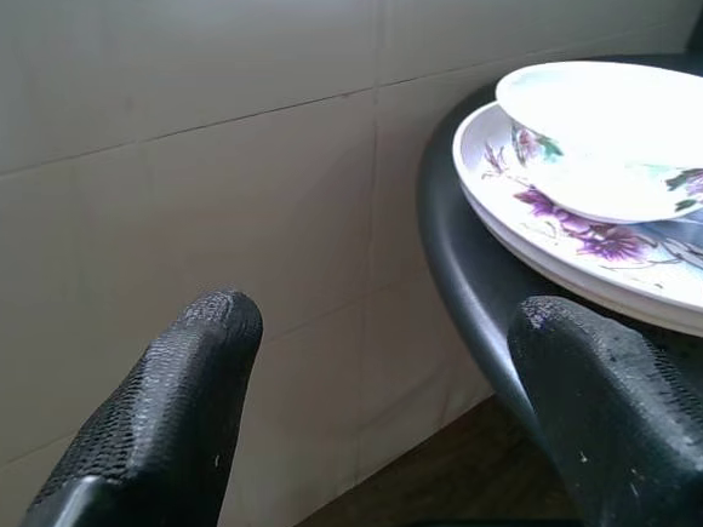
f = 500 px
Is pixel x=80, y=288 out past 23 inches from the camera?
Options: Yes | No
No
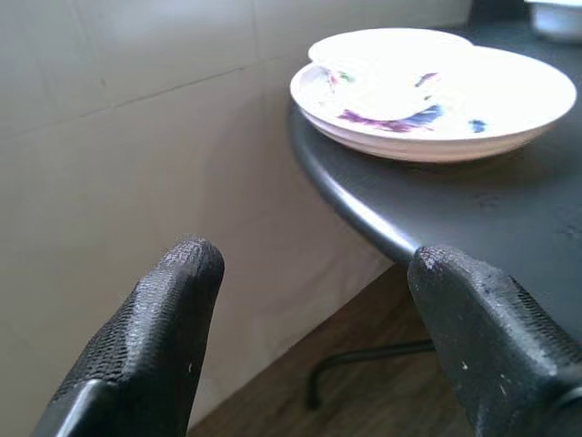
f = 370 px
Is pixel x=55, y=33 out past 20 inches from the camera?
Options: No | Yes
No
